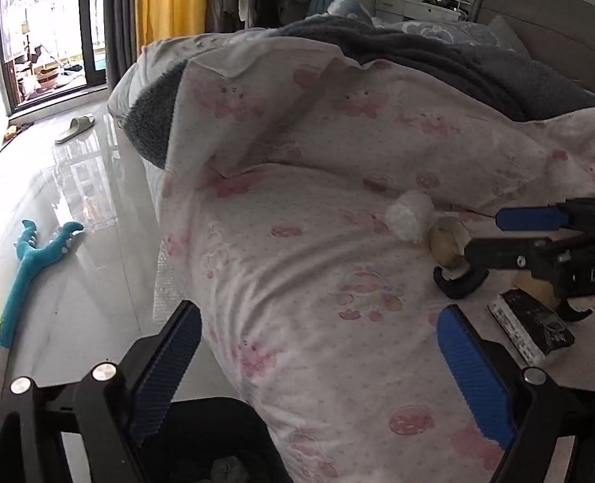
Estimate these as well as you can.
Is the surface at x=335, y=270 less than 530 millimeters from the camera? Write 1 for yes and 0 for no. 1
Is the surface at x=477, y=379 less than 200 millimeters from the camera? Write 1 for yes and 0 for no. 1
Is the surface at x=511, y=418 less than 100 millimeters from the camera? Write 1 for yes and 0 for no. 1
Is the surface at x=139, y=51 less than 600 millimeters from the camera? Write 1 for yes and 0 for no. 0
Is the surface at x=202, y=95 less than 100 millimeters from the camera? Write 1 for yes and 0 for no. 0
